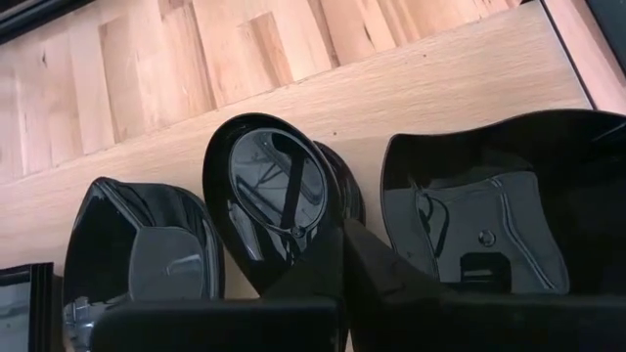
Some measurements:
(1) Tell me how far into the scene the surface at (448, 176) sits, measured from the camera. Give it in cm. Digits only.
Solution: 14.2
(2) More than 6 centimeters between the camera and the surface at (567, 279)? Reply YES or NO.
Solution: YES
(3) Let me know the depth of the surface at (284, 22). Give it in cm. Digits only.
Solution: 36.4
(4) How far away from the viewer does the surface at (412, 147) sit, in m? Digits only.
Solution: 0.128
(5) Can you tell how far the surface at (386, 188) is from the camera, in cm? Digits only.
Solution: 12.8
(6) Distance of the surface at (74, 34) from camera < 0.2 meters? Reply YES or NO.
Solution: NO
